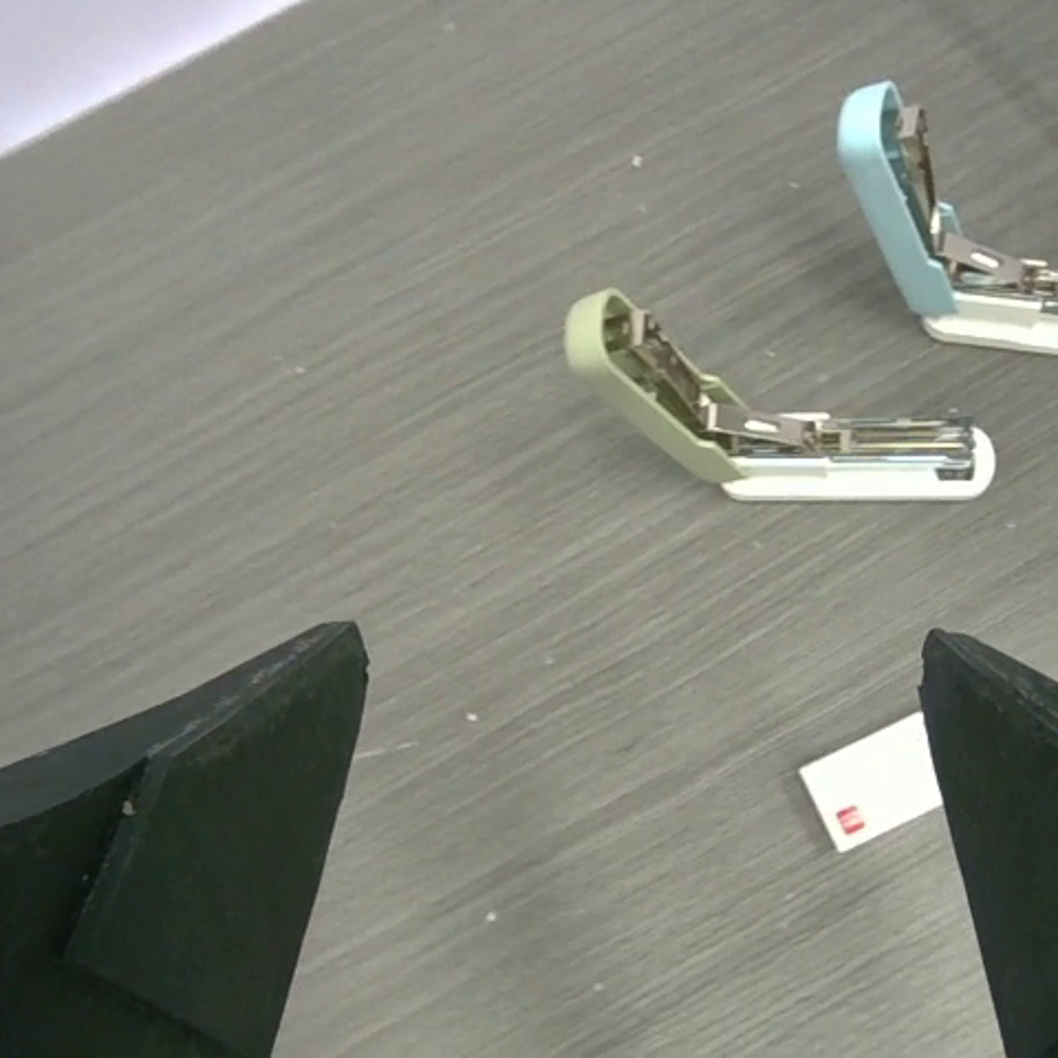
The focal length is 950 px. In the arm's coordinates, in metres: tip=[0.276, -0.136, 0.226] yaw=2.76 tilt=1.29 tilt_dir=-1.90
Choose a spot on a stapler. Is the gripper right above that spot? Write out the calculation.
Stapler: pixel (990, 298)
Where the gripper would land: (744, 819)
Offset right in the image ≈ 0.104 m
Offset up in the image ≈ 0.186 m
Image right, in the arm's axes = (cos(yaw), sin(yaw)) = (cos(2.76), sin(2.76)) = (-0.928, 0.372)
Image up, in the arm's axes = (-sin(yaw), cos(yaw)) = (-0.372, -0.928)
Move = offset right × image right + offset up × image up = 0.104 × (-0.928, 0.372) + 0.186 × (-0.372, -0.928) = (-0.166, -0.134) m
New position = tip + move = (0.276, -0.136) + (-0.166, -0.134) = (0.110, -0.270) m
Distance to move = √((-0.166)² + (-0.134)²) = 0.213 m
Lined up (within 0.02 m)? 0.213 ≥ 0.02, so no
